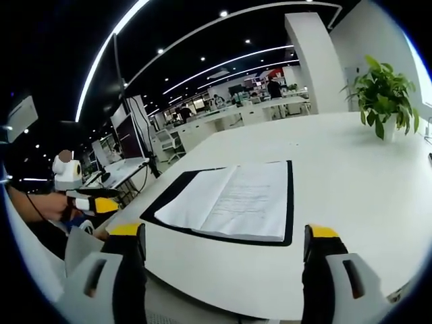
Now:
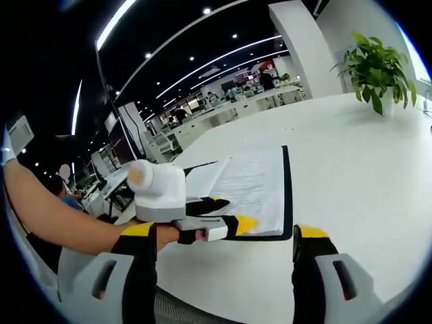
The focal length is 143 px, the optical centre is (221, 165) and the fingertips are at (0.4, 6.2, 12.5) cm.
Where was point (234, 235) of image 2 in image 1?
[239, 238]
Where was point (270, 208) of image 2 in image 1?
[274, 216]
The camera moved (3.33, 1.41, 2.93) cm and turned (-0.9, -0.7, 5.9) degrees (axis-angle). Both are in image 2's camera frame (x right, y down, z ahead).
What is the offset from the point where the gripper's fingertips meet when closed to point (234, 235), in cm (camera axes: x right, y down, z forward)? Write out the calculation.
Same point in image 1: (239, 238)
Lens distortion: too large to triangulate
Depth: about 19.5 cm
Right of the camera: about 1.9 cm
Down from the camera: about 10.4 cm
Offset = (right, down, depth) - fingertips = (1.9, 10.4, 19.5) - (0.4, 6.2, 12.5) = (1.5, 4.2, 7.0) cm
If I closed now, would that point be between the fingertips? no
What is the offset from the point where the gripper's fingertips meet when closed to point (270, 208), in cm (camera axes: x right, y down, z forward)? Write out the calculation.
Same point in image 1: (274, 216)
Lens distortion: too large to triangulate
Depth: about 23.4 cm
Right of the camera: about 8.6 cm
Down from the camera: about 7.5 cm
Offset = (right, down, depth) - fingertips = (8.6, 7.5, 23.4) - (0.4, 6.2, 12.5) = (8.2, 1.3, 10.9) cm
If I closed now, would that point be between the fingertips? no
